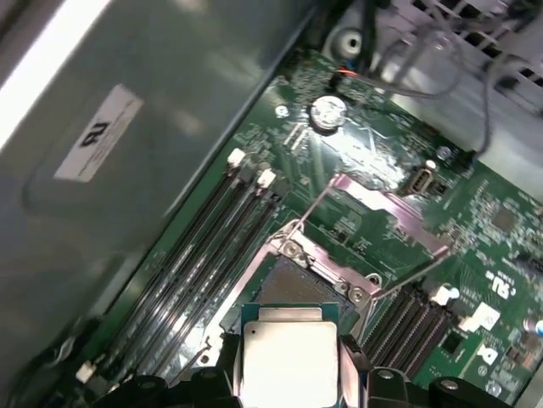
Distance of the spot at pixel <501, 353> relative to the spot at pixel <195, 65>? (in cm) The distance is about 22.6 centimetres.
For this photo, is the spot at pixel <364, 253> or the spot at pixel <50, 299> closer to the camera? The spot at pixel <50, 299> is nearer the lens.
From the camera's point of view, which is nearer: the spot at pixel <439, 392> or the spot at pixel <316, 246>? I'd say the spot at pixel <439, 392>.
